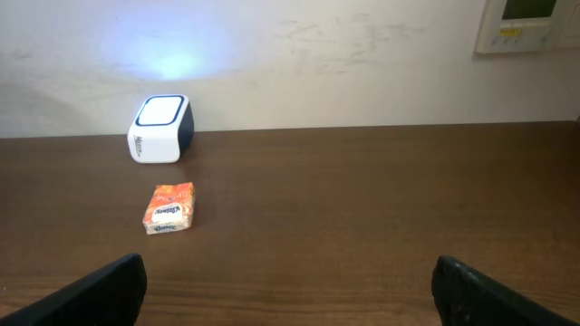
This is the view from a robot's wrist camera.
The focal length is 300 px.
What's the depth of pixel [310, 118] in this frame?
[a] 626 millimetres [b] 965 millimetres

a

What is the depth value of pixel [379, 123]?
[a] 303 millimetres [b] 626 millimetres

b

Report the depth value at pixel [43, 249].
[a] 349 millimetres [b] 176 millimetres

a

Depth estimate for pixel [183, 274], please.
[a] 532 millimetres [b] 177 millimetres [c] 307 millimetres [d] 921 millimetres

c

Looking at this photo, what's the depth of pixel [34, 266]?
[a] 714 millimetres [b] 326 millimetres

b

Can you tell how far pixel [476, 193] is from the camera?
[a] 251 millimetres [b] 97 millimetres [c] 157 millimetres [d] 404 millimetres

d

